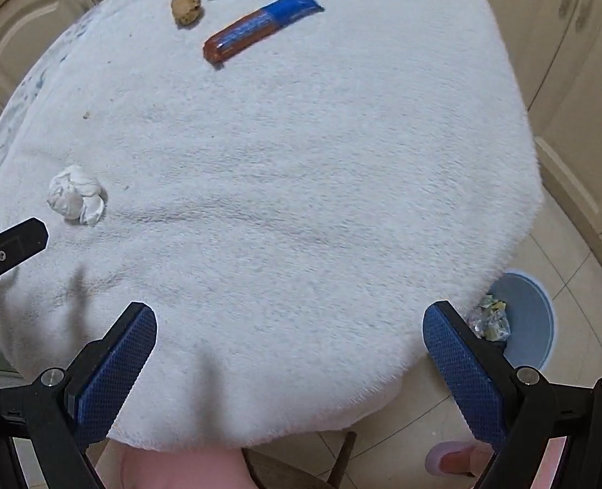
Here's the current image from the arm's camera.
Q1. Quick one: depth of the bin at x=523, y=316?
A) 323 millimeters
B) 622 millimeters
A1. B

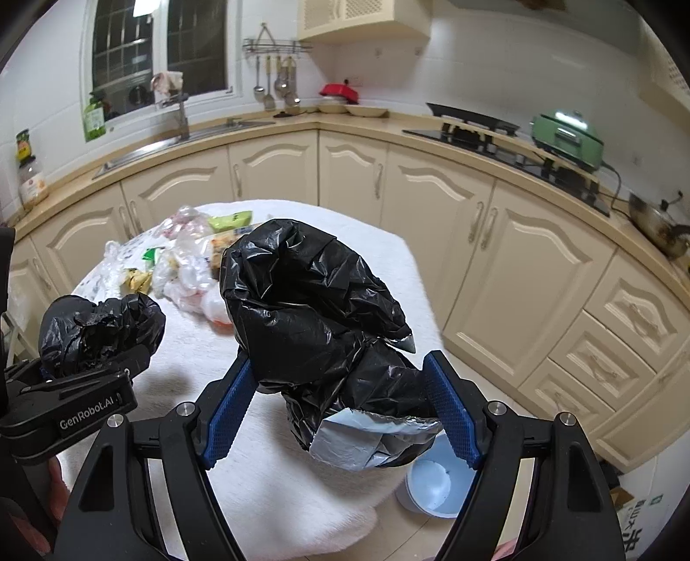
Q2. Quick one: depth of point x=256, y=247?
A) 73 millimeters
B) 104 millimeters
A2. B

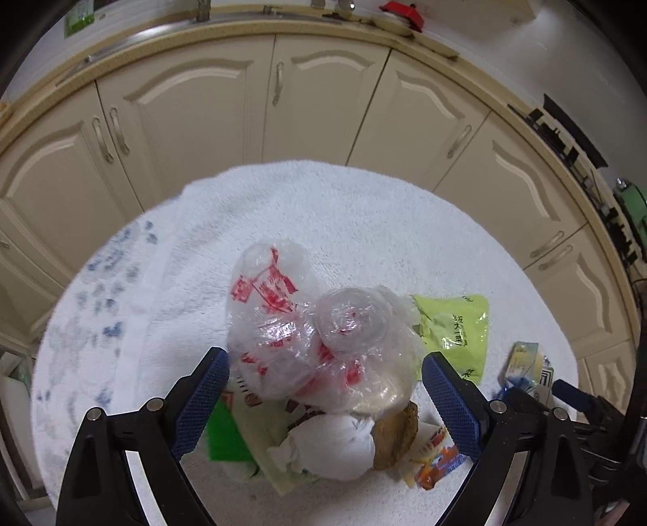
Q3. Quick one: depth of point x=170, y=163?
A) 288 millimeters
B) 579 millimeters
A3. B

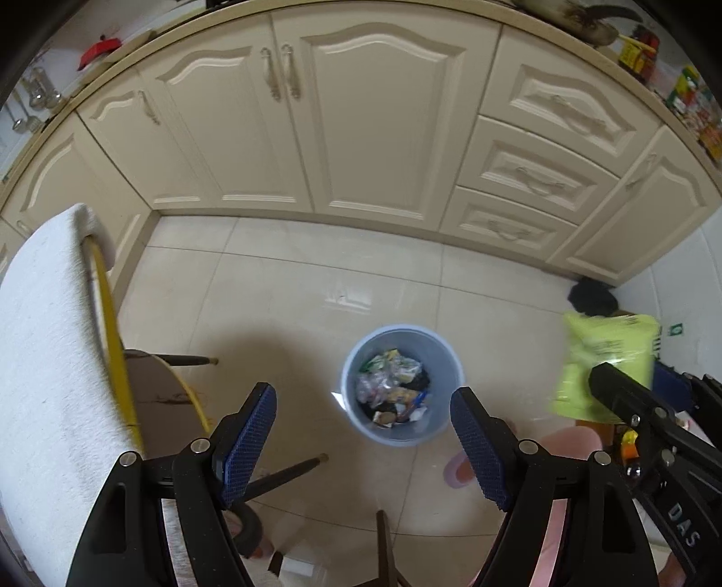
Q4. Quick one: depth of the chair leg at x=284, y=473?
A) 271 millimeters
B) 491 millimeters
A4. B

